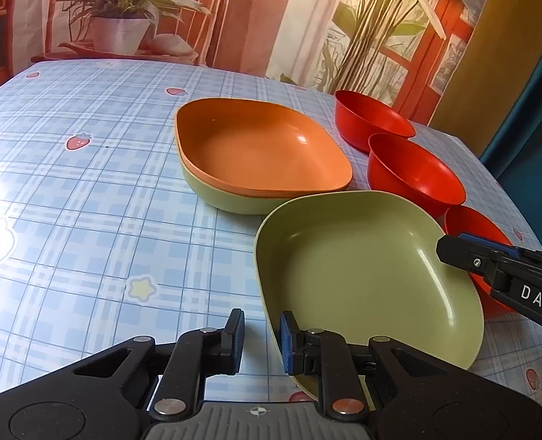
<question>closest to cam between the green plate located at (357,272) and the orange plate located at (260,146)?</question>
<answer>The green plate</answer>
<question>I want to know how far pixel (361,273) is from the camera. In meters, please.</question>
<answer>0.192 meters</answer>
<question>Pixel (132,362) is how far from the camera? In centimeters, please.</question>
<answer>7.1 centimeters</answer>
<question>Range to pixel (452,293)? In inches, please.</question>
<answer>6.7 inches</answer>
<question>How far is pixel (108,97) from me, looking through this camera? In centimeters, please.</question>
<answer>30.4 centimeters</answer>
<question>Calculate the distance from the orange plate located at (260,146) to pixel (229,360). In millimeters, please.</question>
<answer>228 millimeters</answer>
